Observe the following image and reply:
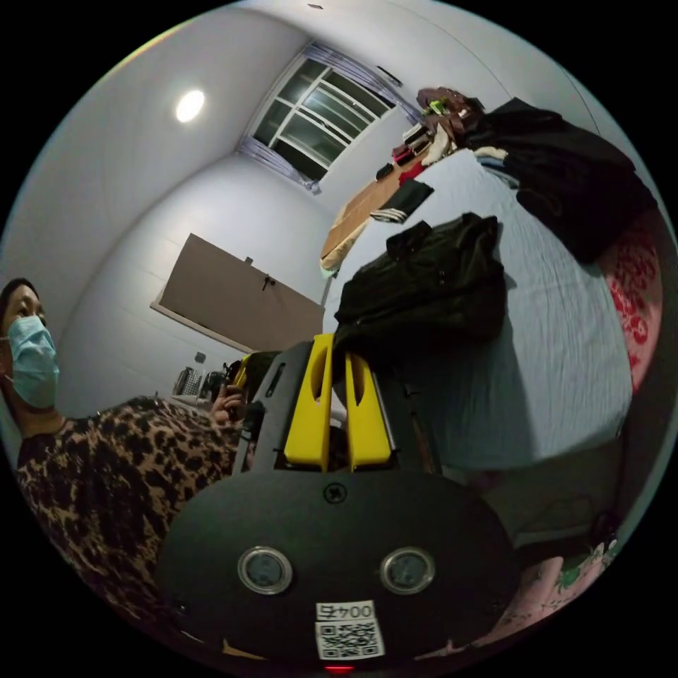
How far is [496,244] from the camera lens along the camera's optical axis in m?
0.37

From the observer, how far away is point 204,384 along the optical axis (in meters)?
1.65

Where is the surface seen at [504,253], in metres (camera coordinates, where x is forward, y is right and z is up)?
(0.349, 0.402, 0.225)

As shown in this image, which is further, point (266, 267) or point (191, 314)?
point (266, 267)

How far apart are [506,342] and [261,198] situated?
158.65 inches

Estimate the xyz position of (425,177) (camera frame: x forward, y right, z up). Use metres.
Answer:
(0.774, 0.460, 0.904)

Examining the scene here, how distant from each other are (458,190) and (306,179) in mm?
4067

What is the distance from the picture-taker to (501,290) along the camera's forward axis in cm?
33.5

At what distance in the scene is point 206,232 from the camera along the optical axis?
2237 millimetres

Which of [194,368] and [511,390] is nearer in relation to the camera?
[511,390]

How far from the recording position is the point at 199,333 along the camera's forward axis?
2.02 m

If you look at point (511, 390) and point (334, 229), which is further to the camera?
point (334, 229)

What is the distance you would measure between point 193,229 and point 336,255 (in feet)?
7.16

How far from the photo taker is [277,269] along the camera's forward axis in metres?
2.82

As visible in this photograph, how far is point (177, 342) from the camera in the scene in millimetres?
1858

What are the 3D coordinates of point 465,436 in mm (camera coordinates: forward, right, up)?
(303, 234, -171)

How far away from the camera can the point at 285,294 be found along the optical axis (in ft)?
7.45

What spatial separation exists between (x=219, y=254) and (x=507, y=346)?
2.47 m

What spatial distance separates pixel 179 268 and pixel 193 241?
0.33 meters

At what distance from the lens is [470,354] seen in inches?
13.96

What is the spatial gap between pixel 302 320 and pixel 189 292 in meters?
1.42

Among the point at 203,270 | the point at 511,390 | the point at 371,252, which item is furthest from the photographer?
the point at 203,270

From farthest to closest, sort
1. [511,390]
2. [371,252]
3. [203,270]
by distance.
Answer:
[203,270] → [371,252] → [511,390]
